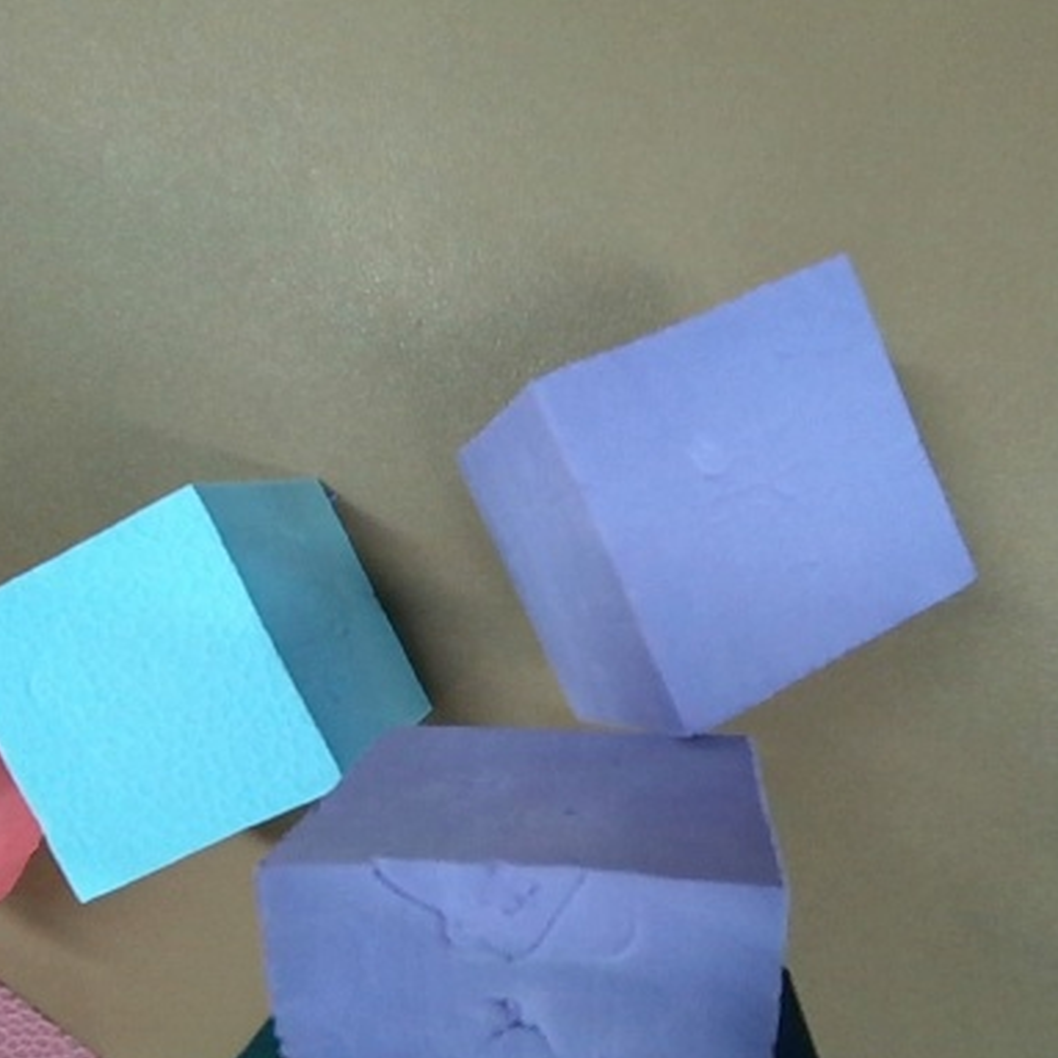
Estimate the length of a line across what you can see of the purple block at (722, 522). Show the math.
Physical span ≈ 5.8 cm
Edge pixels: (644, 340), (790, 680)
Apparent span = √((790 − 644)² + (680 − 340)²) = 370 px
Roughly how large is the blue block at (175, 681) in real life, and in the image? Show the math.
Physical span ≈ 8.0 cm
Edge pixels: (8, 765), (369, 584)
Apparent span = √((369 − 8)² + (765 − 584)²) = 404 px
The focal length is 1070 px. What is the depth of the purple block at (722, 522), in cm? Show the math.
Distance from the camera = focal length × physical span ÷ apparent span = 1070 × 5.8 ÷ 370 = 16.8 cm
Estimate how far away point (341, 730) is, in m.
0.199
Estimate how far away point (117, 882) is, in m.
0.200
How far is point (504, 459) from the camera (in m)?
0.192
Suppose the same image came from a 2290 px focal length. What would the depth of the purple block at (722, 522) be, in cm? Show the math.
Distance from the camera = focal length × physical span ÷ apparent span = 2290 × 5.8 ÷ 370 = 35.9 cm
